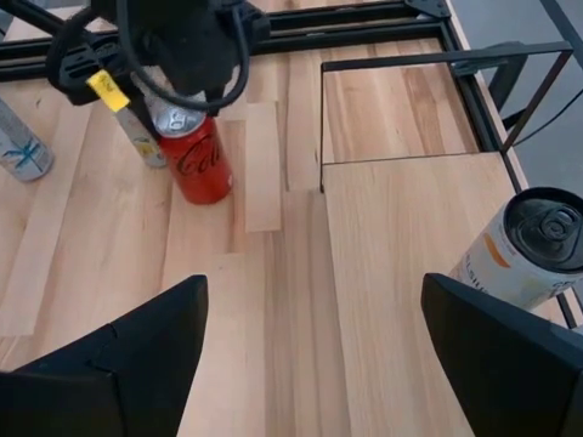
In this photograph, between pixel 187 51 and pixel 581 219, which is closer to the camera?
pixel 581 219

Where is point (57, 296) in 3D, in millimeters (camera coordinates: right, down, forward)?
(-261, 88, 433)

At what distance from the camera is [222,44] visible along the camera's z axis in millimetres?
295

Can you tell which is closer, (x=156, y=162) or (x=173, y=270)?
(x=173, y=270)

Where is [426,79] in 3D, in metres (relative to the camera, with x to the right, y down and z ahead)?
(0.193, -0.199, 0.568)

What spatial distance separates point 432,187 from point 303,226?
149mm

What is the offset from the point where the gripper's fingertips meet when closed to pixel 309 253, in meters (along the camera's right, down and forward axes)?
(0.011, 0.020, 0.337)

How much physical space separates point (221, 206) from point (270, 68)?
247 mm

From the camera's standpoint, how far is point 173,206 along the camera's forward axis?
1.591 ft

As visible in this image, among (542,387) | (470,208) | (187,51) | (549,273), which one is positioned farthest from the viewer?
(470,208)

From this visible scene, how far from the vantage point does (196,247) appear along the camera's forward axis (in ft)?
1.496

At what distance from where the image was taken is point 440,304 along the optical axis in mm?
97

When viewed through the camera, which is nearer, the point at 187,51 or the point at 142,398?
the point at 142,398

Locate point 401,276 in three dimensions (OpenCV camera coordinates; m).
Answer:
(0.105, 0.055, 0.380)

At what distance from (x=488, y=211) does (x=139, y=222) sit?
393mm

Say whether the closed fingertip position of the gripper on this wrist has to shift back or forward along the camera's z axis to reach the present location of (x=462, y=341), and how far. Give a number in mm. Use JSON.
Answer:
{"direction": "back", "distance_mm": 22}

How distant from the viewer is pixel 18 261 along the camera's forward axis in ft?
1.499

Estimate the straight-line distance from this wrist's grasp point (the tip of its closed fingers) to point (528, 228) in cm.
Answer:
17.6

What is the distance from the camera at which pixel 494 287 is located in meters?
0.255

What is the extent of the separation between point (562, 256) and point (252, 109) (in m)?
0.433

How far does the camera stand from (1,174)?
1.719 feet

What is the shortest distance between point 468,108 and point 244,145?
30.3cm

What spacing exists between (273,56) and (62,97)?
1.079ft

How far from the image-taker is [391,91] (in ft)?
1.837

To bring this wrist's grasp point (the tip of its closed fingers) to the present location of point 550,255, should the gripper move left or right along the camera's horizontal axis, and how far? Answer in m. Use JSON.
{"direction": "right", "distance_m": 0.135}

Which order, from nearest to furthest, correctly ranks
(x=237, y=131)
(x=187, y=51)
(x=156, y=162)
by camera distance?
(x=187, y=51) → (x=156, y=162) → (x=237, y=131)

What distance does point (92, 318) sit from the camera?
41.9cm
